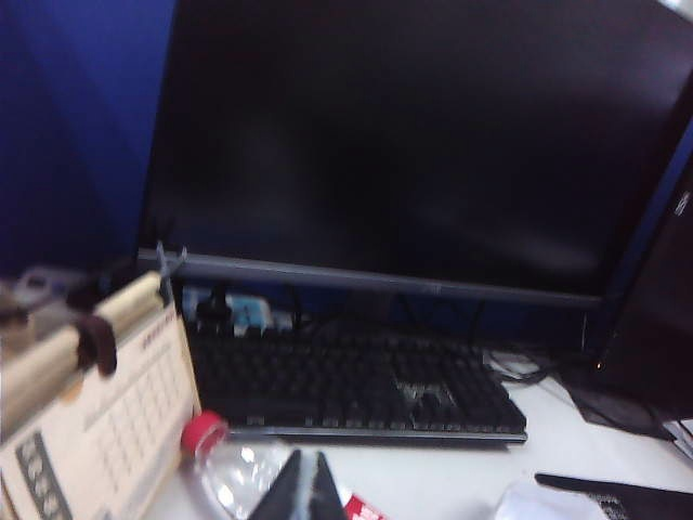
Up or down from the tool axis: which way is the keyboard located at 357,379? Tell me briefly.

Go down.

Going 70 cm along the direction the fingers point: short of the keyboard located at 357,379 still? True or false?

False.

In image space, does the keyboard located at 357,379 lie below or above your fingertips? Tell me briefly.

The keyboard located at 357,379 appears above the fingertips in the picture.

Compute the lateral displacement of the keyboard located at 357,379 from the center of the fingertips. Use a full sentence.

The lateral offset of the keyboard located at 357,379 from the gripper fingertips is 0.8 cm right.

